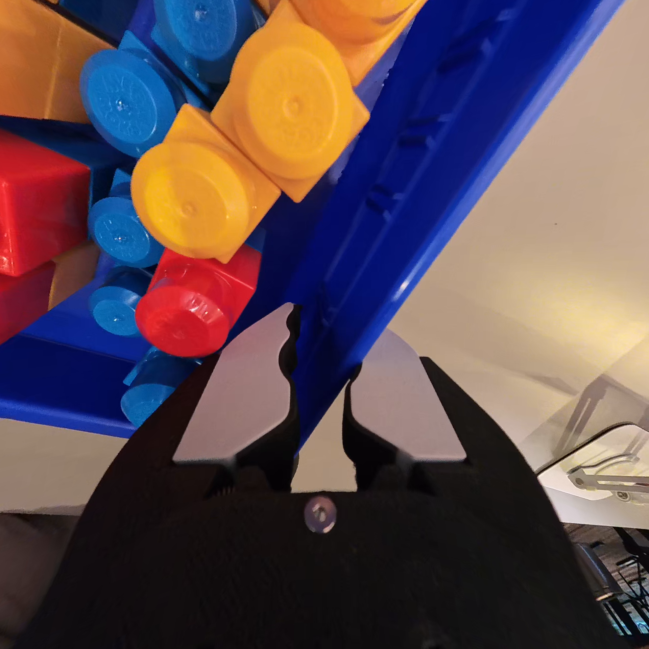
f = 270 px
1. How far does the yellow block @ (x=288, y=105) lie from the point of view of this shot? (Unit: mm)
It's 63mm away.
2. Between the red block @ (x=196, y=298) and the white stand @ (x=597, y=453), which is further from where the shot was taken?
My answer is the white stand.
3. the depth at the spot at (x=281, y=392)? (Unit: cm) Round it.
The spot at (x=281, y=392) sits about 8cm away.
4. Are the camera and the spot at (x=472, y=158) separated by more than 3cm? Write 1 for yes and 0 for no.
1
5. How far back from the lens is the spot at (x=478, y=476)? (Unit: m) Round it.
Roughly 0.06m.
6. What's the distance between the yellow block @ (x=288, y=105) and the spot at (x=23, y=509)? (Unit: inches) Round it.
roughly 18in
